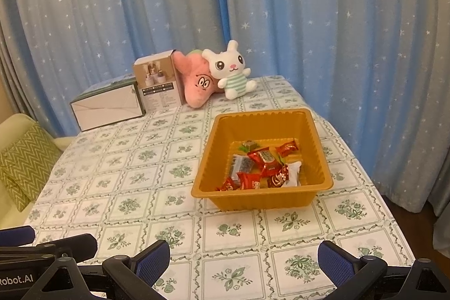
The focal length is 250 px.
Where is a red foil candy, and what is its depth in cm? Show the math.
Location: (284, 150)
Opposite edges: (278, 153), (296, 144)
Size in pixels = sqrt((296 - 278)**2 + (153 - 144)**2) = 20 px
Real size ~ 4.4 cm
Depth = focal length * real size / size in pixels = 250 * 4.4 / 20 = 55.0 cm
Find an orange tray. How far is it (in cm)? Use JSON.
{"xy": [271, 128], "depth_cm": 57.6}
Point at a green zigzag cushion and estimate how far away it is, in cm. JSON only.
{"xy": [32, 151], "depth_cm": 107.1}
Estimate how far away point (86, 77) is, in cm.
108.0
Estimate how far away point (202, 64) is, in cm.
76.4
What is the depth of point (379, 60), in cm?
85.7
